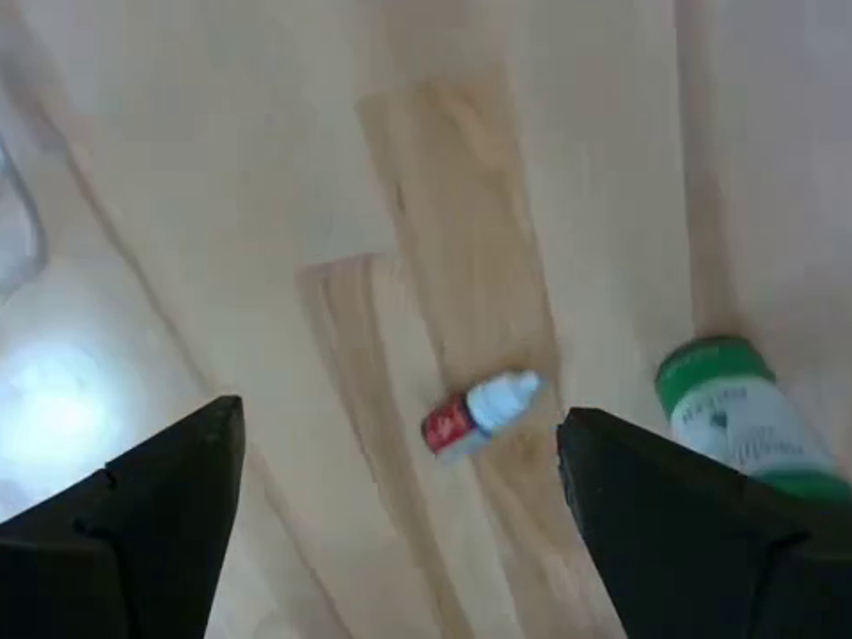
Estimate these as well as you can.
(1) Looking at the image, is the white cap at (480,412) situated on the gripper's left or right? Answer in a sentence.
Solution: The side of the gripper that the white cap at (480,412) is on is the right.
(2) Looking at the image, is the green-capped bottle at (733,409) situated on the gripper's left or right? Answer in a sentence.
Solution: The side of the gripper that the green-capped bottle at (733,409) is on is the right.
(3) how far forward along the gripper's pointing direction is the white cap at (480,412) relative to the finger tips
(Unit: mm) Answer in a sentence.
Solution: The approach depth from the fingertips to the white cap at (480,412) is about 86 mm.
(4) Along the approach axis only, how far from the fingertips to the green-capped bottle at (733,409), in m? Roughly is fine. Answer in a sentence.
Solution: The forward distance from the fingertips along the approach axis to the green-capped bottle at (733,409) is 0.05 m.
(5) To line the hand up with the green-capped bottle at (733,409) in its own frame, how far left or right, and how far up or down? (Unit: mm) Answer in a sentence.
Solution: The sideways and vertical offset from the gripper's axis to the green-capped bottle at (733,409) is 98 mm to the right and 23 mm down.
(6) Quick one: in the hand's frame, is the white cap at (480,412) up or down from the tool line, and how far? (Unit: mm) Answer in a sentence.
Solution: The gripper's vertical error to the white cap at (480,412), expressed in its own frame, is 44 mm down.
